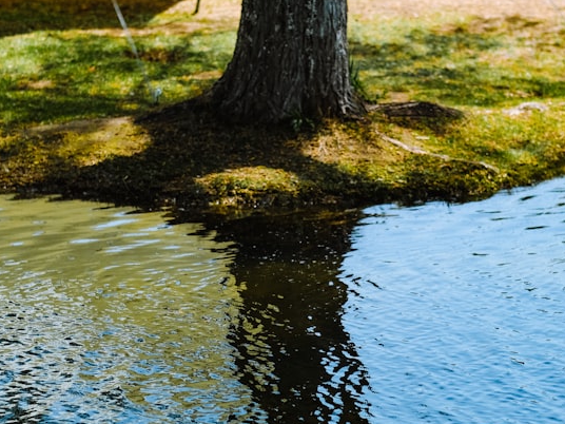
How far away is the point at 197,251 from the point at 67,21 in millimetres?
9489

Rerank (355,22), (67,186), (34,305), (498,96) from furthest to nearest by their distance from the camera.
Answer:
(355,22) > (498,96) > (67,186) > (34,305)

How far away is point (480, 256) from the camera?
789cm

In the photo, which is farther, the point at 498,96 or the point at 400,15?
the point at 400,15

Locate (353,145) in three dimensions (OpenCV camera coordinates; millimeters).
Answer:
(695, -652, 10306)

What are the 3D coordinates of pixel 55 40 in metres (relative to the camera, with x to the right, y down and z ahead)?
(-3.21, -2.42, 15.12)

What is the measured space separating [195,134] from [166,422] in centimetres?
555

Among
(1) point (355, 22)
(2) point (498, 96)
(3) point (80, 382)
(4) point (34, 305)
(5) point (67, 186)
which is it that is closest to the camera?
(3) point (80, 382)

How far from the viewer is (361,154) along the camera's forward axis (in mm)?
10183

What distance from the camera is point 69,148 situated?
34.8 feet

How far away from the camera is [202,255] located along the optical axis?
311 inches

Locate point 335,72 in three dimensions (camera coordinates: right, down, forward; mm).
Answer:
(530, -1385, 10526)

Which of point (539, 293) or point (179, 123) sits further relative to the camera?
point (179, 123)

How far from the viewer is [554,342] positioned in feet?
20.5

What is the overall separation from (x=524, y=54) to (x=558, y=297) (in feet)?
28.5

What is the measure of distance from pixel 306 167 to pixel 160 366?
164 inches

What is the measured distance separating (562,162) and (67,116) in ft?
17.7

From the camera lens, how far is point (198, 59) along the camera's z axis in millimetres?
14310

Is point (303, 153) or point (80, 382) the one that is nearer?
point (80, 382)

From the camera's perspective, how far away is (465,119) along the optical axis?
11.5 metres

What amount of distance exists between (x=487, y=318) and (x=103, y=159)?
4.82 m

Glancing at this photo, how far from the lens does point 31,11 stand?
17192 millimetres

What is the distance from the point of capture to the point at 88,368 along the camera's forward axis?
5.97 m
